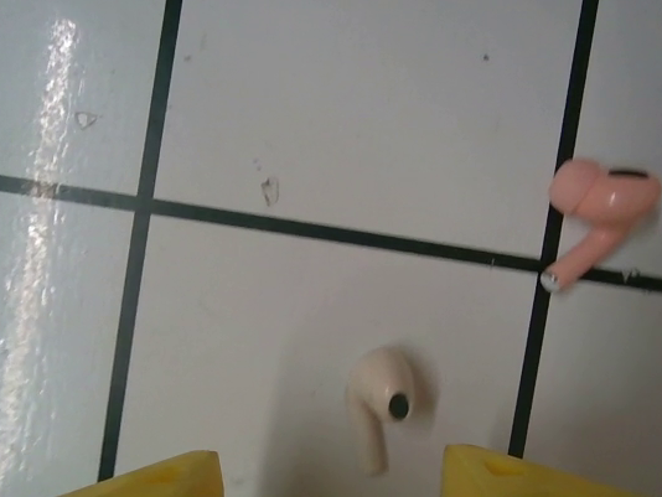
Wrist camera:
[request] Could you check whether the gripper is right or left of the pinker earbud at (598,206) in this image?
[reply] Left
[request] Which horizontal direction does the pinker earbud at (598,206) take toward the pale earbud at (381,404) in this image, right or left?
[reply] Left
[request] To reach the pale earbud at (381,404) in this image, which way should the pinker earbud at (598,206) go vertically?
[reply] Down
